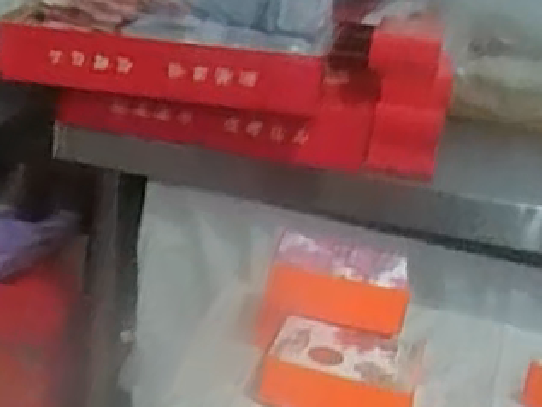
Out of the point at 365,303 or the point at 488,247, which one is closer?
the point at 365,303

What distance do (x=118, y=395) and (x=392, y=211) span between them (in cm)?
61.4

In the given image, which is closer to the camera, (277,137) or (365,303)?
(365,303)

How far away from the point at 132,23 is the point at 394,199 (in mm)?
483

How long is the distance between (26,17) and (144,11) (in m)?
0.205

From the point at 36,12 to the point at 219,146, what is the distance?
1.192ft

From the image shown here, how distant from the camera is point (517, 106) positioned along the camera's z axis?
195.6 cm

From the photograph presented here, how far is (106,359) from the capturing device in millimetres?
1797

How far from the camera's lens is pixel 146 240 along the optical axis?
1772 millimetres

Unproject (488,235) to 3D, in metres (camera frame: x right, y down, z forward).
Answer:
(0.324, 0.047, 1.569)

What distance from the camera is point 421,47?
4.849ft

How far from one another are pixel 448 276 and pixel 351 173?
0.253 meters

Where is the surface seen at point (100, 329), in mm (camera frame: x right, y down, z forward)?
(-317, 235, 1819)

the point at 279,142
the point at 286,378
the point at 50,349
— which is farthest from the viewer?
the point at 50,349

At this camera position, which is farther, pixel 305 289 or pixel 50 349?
pixel 50 349

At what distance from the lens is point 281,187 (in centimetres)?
156.1

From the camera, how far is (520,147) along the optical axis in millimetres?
1939

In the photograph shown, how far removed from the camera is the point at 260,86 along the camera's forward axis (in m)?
1.440

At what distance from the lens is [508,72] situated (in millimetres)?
1938

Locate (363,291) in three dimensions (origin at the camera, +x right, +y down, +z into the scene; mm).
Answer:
(88, 86, 990)

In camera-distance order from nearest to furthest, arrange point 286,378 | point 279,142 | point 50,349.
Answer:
point 286,378 → point 279,142 → point 50,349

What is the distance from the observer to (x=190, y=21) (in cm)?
146.5

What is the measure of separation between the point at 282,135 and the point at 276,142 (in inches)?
0.57
